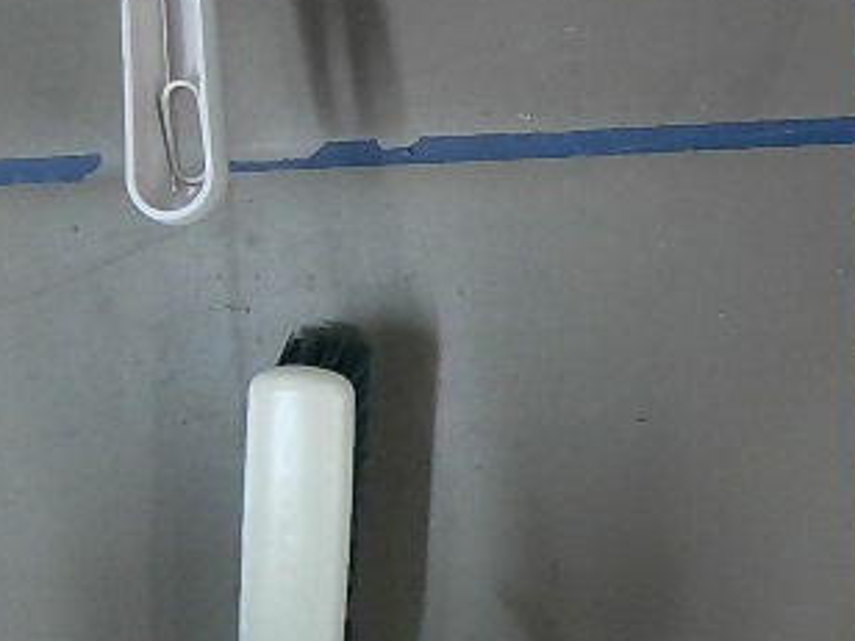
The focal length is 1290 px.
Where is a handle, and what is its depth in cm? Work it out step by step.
Pixel: (173, 120)
Opposite edges: (123, 38), (214, 32)
Size in pixels = √((214 - 123)² + (38 - 32)²) = 91 px
Physical size ≈ 2.9 cm
Depth = focal length × physical size / size in pixels = 1290 × 2.9 / 91 = 41.1 cm
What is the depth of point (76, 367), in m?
0.520
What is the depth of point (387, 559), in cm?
51.9
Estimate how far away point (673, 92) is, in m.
0.488
